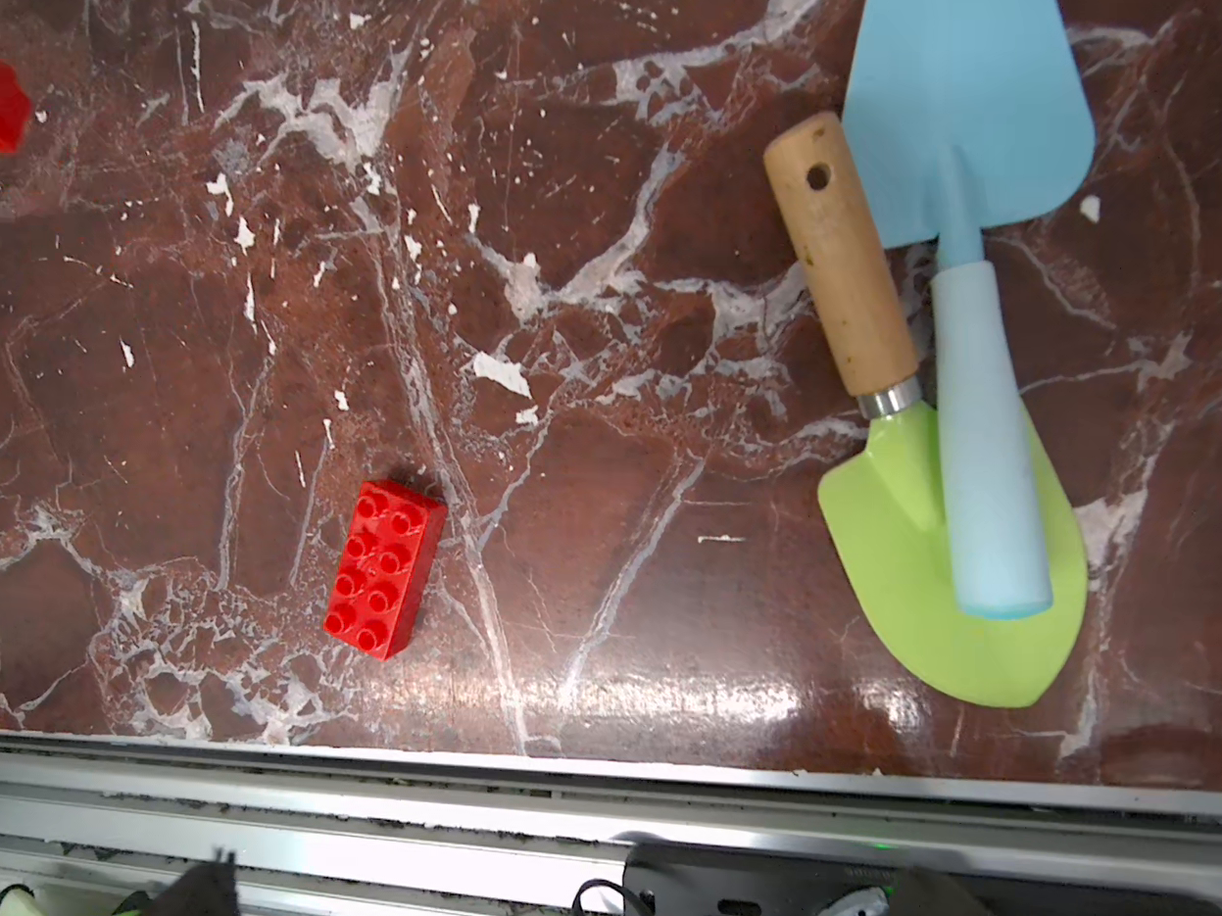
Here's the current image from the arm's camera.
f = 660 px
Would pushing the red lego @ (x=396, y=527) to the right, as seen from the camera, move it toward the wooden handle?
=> Yes
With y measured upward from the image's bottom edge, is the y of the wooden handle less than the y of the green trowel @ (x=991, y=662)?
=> No
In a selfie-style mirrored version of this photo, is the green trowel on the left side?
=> Yes
